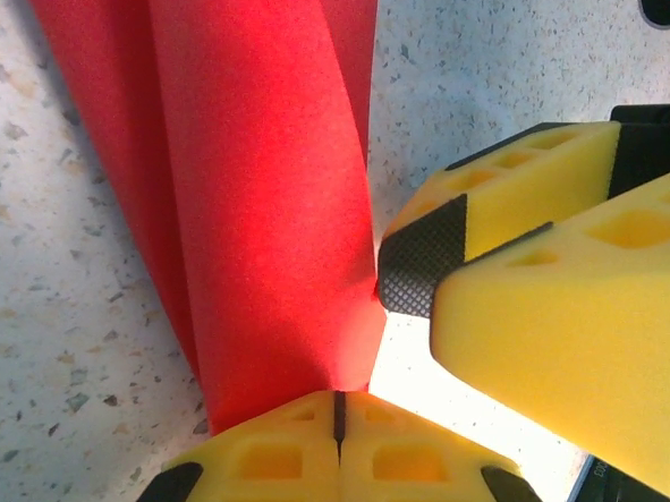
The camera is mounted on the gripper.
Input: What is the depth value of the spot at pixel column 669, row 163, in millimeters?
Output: Around 101 millimeters.
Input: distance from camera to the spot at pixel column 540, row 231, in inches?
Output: It's 2.7 inches away.
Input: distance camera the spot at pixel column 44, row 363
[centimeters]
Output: Roughly 7.1 centimeters from the viewpoint.
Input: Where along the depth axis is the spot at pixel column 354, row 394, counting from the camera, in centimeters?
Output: 8.6 centimeters.
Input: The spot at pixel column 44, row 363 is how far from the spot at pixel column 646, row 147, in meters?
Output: approx 0.131 meters
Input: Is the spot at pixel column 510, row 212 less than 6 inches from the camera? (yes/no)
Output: yes
